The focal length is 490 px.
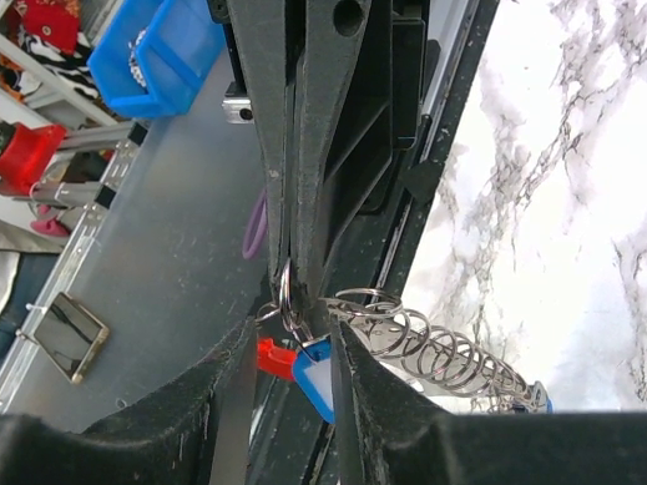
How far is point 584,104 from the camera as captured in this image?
38.4cm

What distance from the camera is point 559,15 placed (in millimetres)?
438

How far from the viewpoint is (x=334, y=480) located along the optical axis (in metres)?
0.353

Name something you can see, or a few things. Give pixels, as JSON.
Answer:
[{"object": "keys", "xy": [312, 388]}, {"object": "keyring", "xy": [276, 358]}]

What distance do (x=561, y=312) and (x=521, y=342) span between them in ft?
0.105

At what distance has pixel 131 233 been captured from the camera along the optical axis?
677mm

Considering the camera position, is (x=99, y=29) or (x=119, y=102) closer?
(x=119, y=102)

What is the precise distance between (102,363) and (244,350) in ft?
1.750

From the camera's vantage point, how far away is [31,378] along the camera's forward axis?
0.654 m

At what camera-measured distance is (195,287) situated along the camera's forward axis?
54.4cm

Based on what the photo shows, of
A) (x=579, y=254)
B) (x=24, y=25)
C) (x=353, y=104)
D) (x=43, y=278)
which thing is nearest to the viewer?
(x=353, y=104)

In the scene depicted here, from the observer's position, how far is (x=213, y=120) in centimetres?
68.8

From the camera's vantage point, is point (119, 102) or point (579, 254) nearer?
point (579, 254)

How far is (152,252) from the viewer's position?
62.5 centimetres

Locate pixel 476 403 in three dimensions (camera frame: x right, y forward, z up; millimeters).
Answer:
(104, 328, -109)

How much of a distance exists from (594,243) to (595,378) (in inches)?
3.59

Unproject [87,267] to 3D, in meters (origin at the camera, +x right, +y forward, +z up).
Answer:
(-0.346, 0.707, -0.037)

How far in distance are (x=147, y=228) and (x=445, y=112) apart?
0.416 meters
